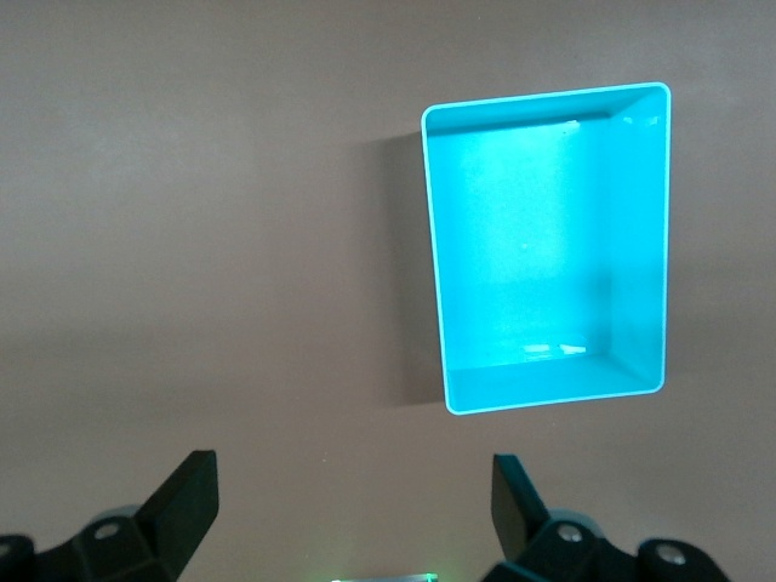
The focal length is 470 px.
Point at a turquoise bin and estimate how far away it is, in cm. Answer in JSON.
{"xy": [548, 184], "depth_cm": 56.2}
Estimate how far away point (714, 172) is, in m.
0.564
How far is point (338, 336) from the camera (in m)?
0.596
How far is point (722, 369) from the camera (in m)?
0.617
